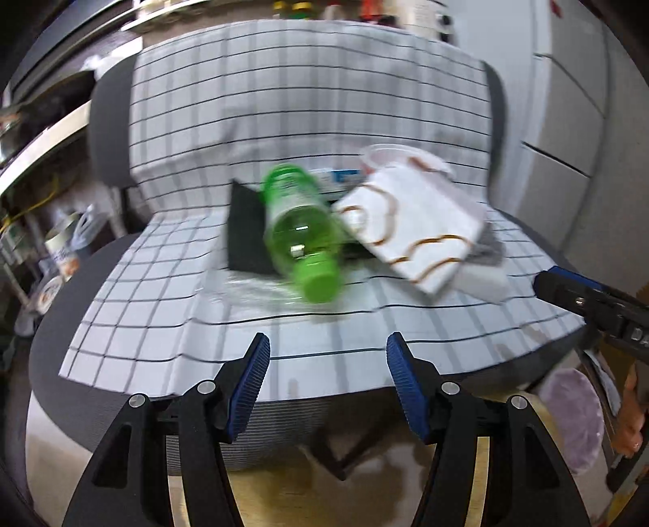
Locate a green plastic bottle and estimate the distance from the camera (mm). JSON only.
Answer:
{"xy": [300, 227], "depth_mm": 200}

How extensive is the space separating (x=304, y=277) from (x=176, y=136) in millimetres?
331

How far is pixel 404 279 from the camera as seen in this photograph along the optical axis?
0.243 meters

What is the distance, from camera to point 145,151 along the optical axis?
0.283 m

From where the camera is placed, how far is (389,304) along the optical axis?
213mm

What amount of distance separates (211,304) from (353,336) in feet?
0.446

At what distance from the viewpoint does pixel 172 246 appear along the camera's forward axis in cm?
31.1

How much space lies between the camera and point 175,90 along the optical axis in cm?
25.5

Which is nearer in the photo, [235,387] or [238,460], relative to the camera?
[235,387]

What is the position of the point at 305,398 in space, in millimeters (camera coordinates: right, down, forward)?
(-14, 82, 154)

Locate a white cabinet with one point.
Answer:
(576, 101)

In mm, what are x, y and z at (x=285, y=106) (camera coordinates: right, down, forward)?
(-61, -254, 307)

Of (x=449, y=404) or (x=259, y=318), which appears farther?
(x=259, y=318)

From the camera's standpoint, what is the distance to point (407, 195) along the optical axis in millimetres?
238

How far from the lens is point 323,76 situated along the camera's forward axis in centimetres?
29.2

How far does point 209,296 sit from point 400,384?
201 mm

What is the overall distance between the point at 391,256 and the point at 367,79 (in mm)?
316

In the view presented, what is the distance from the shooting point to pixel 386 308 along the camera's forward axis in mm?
208

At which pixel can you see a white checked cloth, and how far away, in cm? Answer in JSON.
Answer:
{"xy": [162, 308], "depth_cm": 21.8}

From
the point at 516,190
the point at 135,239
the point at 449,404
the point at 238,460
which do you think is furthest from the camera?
the point at 516,190
